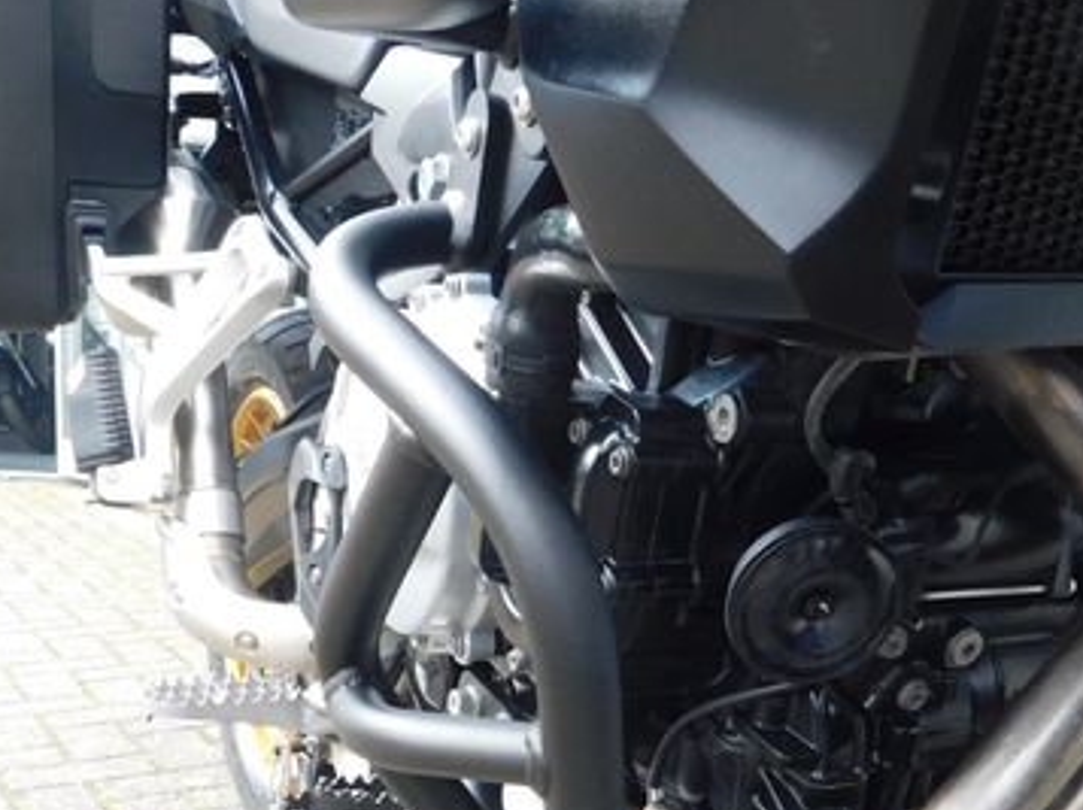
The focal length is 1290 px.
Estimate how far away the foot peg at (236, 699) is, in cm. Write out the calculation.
Edges: (146, 692), (307, 707)
Physical size ≈ 11.4 cm
Size in the image = √((307 - 146)² + (707 - 692)²) = 162 px
Distance = focal length × physical size / size in the image = 1290 × 11.4 / 162 = 90.8 cm
